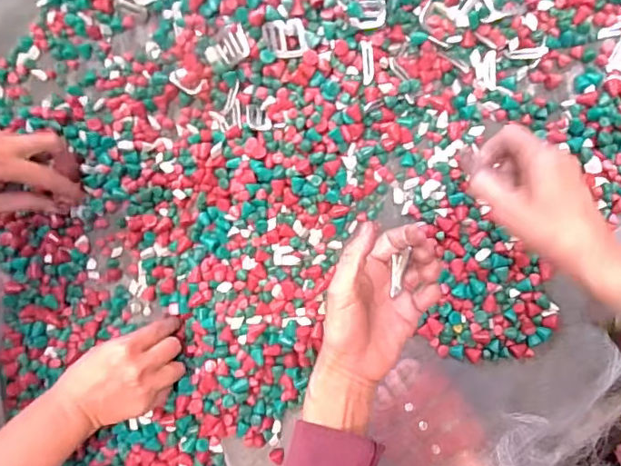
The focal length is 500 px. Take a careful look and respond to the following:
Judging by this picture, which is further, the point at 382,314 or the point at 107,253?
the point at 107,253

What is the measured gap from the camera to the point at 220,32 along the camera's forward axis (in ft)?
1.69

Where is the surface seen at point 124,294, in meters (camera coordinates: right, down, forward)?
(-0.198, 0.067, 0.590)

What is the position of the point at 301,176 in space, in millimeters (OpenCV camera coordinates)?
(-6, -56, 508)

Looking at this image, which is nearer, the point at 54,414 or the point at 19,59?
the point at 54,414

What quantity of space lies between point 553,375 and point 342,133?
31.3 cm

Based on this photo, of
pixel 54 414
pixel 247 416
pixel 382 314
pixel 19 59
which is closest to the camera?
pixel 382 314

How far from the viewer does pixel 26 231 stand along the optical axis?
602 millimetres

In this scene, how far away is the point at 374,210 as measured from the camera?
51.2 centimetres

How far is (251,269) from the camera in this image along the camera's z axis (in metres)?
0.52

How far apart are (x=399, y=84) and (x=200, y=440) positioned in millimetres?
416

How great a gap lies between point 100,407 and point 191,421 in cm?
9.2

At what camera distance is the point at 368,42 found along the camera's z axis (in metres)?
0.48

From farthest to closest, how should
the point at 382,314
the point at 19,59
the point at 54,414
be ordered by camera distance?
the point at 19,59
the point at 54,414
the point at 382,314

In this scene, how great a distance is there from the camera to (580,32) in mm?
446

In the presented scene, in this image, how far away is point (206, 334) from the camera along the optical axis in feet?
1.78

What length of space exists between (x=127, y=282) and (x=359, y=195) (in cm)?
27.5

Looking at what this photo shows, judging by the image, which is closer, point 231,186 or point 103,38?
point 231,186

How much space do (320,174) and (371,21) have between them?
153 millimetres

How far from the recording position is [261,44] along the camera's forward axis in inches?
19.68

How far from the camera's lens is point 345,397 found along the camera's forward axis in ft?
1.23

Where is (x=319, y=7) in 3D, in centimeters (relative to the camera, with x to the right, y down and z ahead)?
(1.0, -21.2, 47.5)

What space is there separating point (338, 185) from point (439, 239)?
115 millimetres
